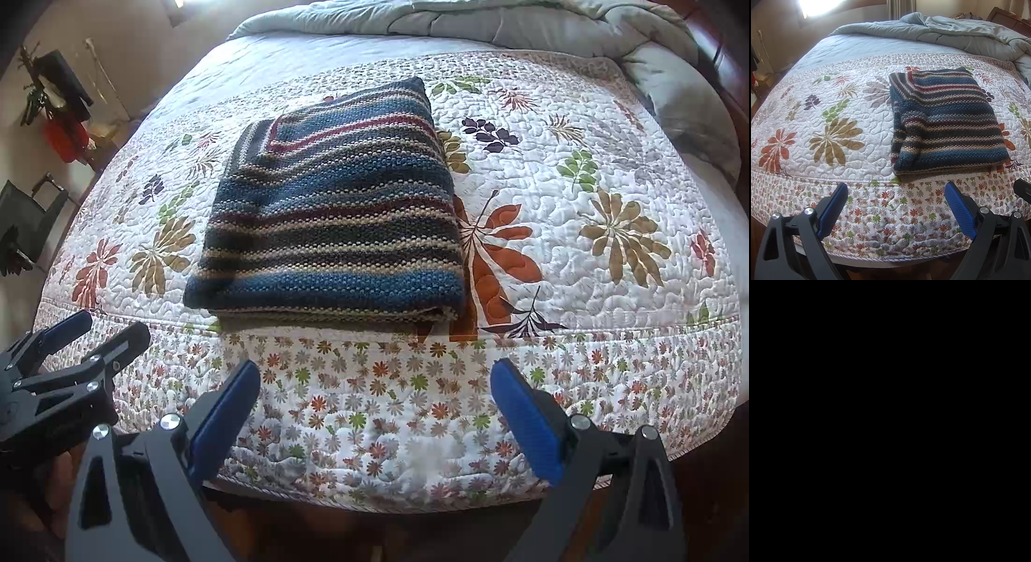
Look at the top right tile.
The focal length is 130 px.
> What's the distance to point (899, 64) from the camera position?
51.1 cm
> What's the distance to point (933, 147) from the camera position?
23.2 cm
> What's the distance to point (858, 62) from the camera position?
57.6 cm
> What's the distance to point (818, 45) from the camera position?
91.1 cm
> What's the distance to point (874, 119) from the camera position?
32.6 cm
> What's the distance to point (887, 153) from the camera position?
27.6 cm
